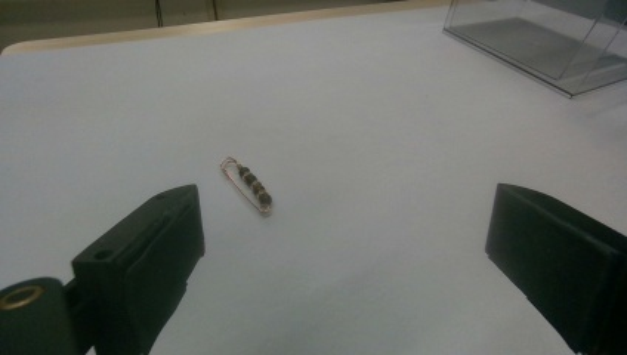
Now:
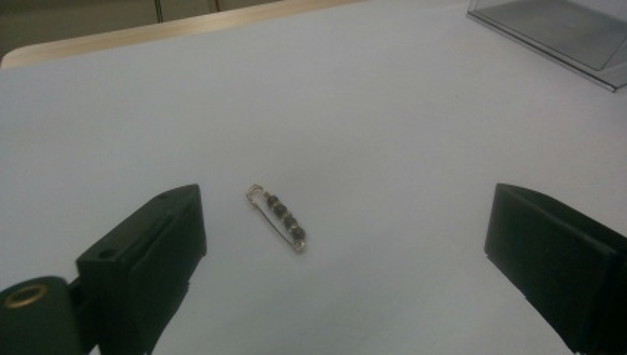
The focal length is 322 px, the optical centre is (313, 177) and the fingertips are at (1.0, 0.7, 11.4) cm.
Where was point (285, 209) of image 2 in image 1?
[254, 178]
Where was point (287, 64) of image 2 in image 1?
[275, 63]
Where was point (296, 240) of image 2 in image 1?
[262, 204]
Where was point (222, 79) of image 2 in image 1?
[212, 72]
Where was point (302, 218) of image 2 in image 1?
[270, 187]
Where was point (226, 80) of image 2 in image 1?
[216, 74]
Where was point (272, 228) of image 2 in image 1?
[241, 195]
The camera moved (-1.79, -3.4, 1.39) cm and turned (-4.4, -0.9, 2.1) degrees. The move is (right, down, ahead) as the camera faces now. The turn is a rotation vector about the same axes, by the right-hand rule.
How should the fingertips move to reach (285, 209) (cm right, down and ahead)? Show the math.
Same point in image 1: (254, 178)
Lens distortion: small
Without the rotation = (254, 178) rotated by (4.4, 0.9, -2.1) degrees = (259, 155)
Shift in y = 155 - 209 = -54 px
Pixels from centre = 155 - 177 = -22 px
Depth = (focal length * move down - pixels from centre * move ahead) / shift = (322 * (-3.4) - (-22) * 1.39) / (-54) = (-1094.8 - (-30.58)) / (-54) = -1064.22 / (-54) = 19.7 cm
Right of the camera = (x - centre x) * depth / focal length = (285 - 313) * 19.7 / 322 = -1.7 cm
Down from the camera = (y - centre y) * depth / focal length = (209 - 177) * 19.7 / 322 = 2.0 cm
From the fingertips = (right, down, depth) - fingertips = (-1.7, 2.0, 19.7) - (1.0, 0.7, 11.4) = (-2.7, 1.3, 8.3) cm
Between the fingers? no
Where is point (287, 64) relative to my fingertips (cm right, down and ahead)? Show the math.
Same point in image 1: (275, 63)
Lens distortion: small
Without the rotation = (275, 63) rotated by (4.4, 0.9, -2.1) degrees = (274, 36)
Shift in y = 36 - 64 = -28 px
Pixels from centre = 36 - 177 = -141 px
Depth = (focal length * move down - pixels from centre * move ahead) / shift = (322 * (-3.4) - (-141) * 1.39) / (-28) = (-1094.8 - (-195.99)) / (-28) = -898.81 / (-28) = 32.1 cm
Right of the camera = (x - centre x) * depth / focal length = (287 - 313) * 32.1 / 322 = -2.6 cm
Down from the camera = (y - centre y) * depth / focal length = (64 - 177) * 32.1 / 322 = -11.3 cm
From the fingertips = (right, down, depth) - fingertips = (-2.6, -11.3, 32.1) - (1.0, 0.7, 11.4) = (-3.6, -12.0, 20.7) cm
Between the fingers? no
